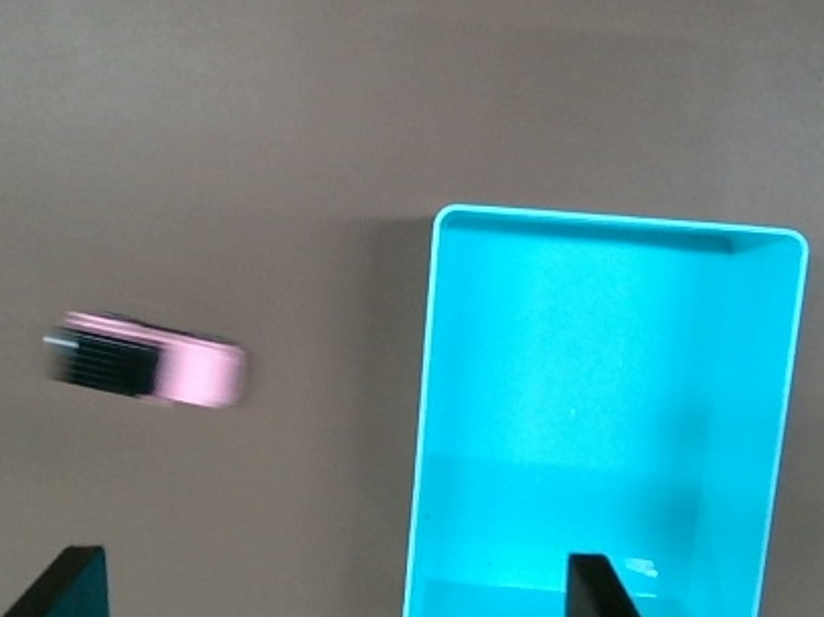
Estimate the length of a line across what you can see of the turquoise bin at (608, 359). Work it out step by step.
True size ~ 25.9 cm
Edge pixels: (419, 432), (779, 460)
Apparent size = sqrt((779 - 419)**2 + (460 - 432)**2) = 361 px
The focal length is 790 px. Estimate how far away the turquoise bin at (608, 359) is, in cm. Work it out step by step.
Distance from the camera = focal length * true size / apparent size = 790 * 25.9 / 361 = 56.7 cm
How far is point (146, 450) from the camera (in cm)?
63.4
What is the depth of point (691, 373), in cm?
60.8
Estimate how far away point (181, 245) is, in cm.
61.2
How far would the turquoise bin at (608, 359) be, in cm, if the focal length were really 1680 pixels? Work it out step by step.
Distance from the camera = focal length * true size / apparent size = 1680 * 25.9 / 361 = 120.5 cm
